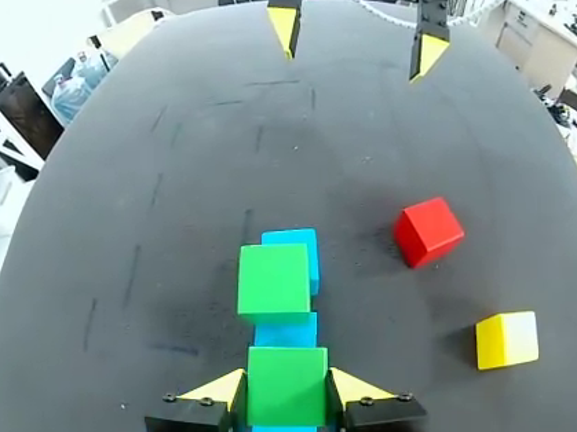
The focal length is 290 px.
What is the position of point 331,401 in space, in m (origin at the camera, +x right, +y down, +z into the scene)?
(0.015, 0.063, 0.085)

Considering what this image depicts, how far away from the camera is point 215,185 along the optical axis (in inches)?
8.76

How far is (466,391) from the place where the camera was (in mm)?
129

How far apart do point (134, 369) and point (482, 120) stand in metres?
0.388

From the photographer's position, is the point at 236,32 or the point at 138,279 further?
the point at 236,32

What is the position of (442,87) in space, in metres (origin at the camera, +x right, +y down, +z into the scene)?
(0.178, -0.159, 0.283)

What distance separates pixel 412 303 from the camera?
163mm

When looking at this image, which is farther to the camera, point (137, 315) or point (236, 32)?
point (236, 32)

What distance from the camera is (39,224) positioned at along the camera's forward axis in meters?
0.228

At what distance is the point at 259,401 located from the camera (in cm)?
9.0

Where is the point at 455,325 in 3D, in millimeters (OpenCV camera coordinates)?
(106, 65, 152)

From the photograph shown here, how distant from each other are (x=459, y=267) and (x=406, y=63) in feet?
0.886

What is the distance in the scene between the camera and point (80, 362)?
153mm

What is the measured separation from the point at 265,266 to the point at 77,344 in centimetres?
17.1

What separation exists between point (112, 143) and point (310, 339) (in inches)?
11.38

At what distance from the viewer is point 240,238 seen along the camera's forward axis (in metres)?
0.195

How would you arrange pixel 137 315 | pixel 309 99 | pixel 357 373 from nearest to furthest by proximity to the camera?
pixel 357 373 → pixel 137 315 → pixel 309 99

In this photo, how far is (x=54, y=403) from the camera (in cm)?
13.4

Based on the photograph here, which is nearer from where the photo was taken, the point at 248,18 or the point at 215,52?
the point at 215,52

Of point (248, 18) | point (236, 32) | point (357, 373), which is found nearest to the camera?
point (357, 373)

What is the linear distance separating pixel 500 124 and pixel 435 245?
22.1 cm

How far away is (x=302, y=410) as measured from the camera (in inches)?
3.45

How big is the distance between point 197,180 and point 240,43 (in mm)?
266
